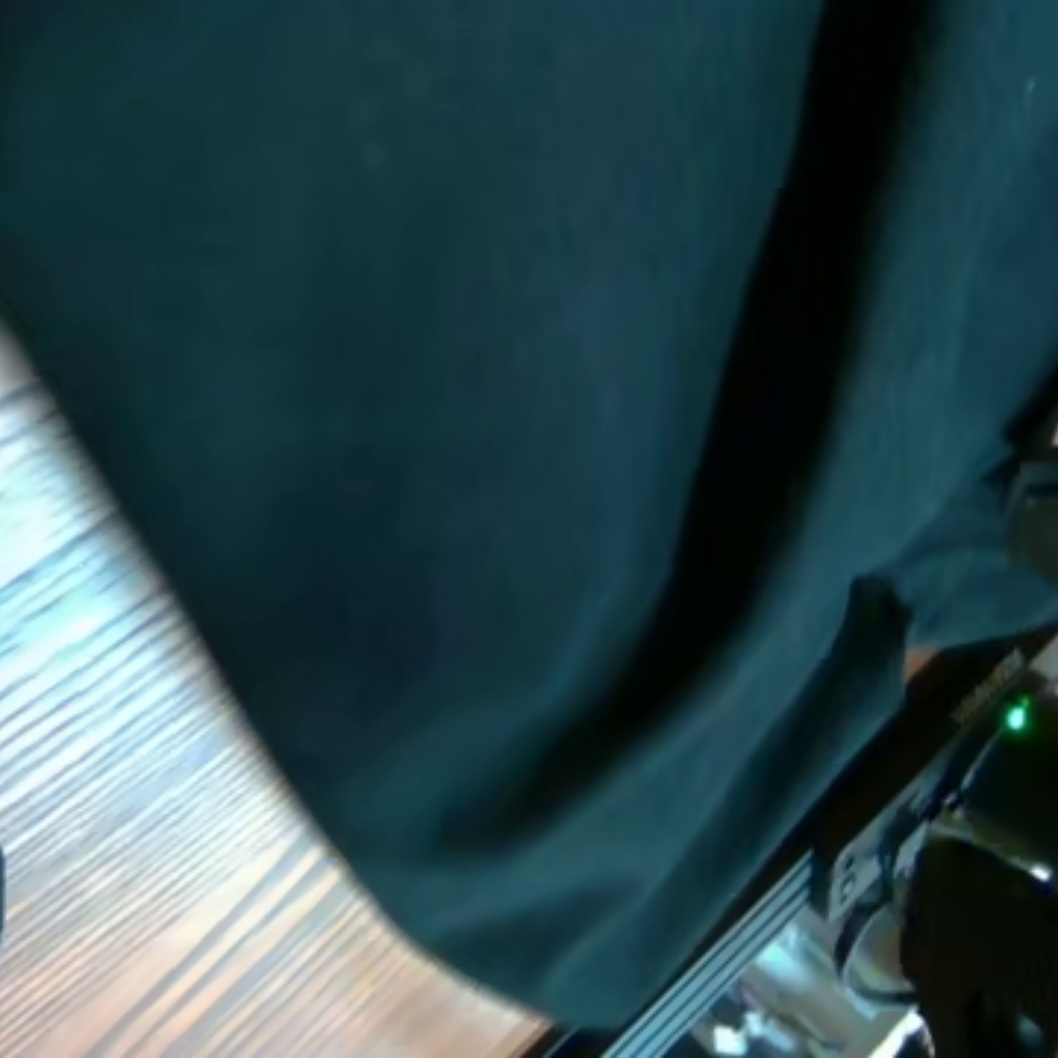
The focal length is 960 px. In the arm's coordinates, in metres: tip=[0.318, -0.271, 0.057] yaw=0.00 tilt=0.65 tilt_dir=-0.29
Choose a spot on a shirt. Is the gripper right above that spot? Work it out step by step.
Shirt: pixel (515, 415)
Spot straight below the gripper: (191, 550)
Offset right in the picture ≈ 0.053 m
Offset up in the picture ≈ 0.009 m
Picture right, in the arm's axes = (cos(yaw), sin(yaw)) = (cos(0.00), sin(0.00)) = (1.000, 0.000)
Picture up, in the arm's axes = (-sin(yaw), cos(yaw)) = (0.000, 1.000)
Move = offset right · picture right + offset up · picture up = 0.053 · (1.000, 0.000) + 0.009 · (0.000, 1.000) = (0.053, 0.009) m
New position = tip + move = (0.318, -0.271) + (0.053, 0.009) = (0.371, -0.262) m
Distance to move = √(0.053² + 0.009²) = 0.054 m
Lined up (within 0.02 m)? 0.054 ≥ 0.02, so no
